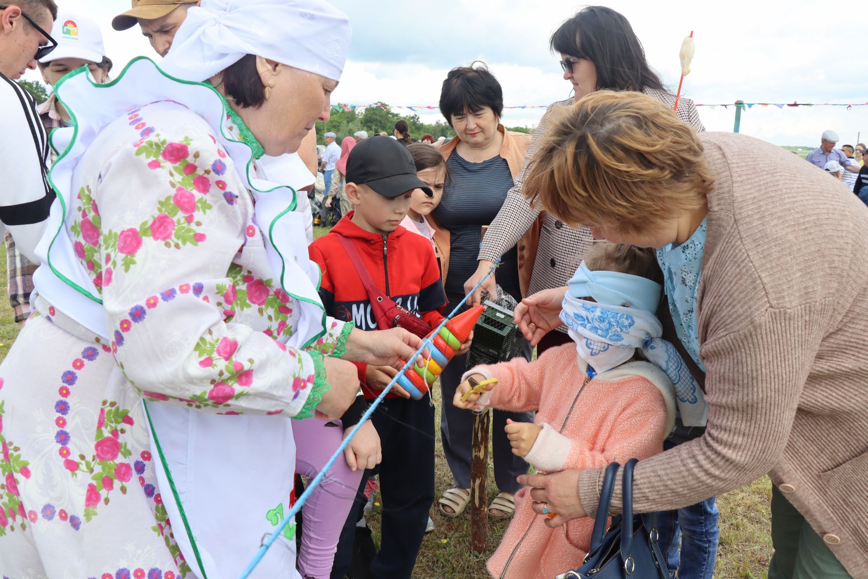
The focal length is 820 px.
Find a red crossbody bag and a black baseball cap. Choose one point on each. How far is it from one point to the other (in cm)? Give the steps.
Red crossbody bag: at (384, 301), depth: about 188.9 cm
Black baseball cap: at (384, 167), depth: about 197.2 cm
Offset across the image: about 32.3 cm
Depth offset = 197.2 - 188.9 = 8.3 cm
Distance = sqrt(offset across the image^2 + depth offset^2) = sqrt(32.3^2 + 8.3^2) = 33.3 cm
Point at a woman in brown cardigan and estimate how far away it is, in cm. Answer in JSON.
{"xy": [460, 247], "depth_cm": 240.1}
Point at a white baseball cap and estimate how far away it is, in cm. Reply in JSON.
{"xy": [76, 38], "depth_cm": 263.3}
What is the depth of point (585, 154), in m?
1.302
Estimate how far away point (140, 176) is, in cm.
112.1
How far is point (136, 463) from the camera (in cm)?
121.4
